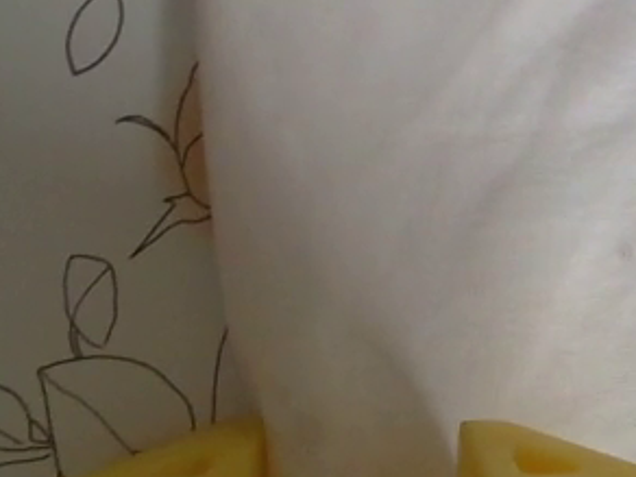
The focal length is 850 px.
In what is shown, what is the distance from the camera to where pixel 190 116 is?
0.309 ft

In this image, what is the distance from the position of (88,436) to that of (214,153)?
34mm

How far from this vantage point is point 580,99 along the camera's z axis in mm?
100

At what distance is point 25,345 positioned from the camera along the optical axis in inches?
3.70

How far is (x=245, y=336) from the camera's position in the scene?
97mm

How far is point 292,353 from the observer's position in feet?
0.32

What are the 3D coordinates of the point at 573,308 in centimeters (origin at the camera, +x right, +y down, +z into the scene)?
(3.1, 0.8, 10.2)

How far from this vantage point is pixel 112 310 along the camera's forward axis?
0.10m

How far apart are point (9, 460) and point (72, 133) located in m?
0.04

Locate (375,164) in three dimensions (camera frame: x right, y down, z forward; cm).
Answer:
(0.7, -0.9, 9.7)

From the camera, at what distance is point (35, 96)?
92 mm

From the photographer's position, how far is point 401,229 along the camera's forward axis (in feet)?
0.32

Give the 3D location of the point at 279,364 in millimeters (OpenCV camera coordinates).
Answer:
(-4, 14, 98)

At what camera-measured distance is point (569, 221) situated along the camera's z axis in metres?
0.10

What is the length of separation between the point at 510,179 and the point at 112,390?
51 millimetres

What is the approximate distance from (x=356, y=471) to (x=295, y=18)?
5.2 centimetres

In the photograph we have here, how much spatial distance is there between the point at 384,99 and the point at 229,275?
27 mm
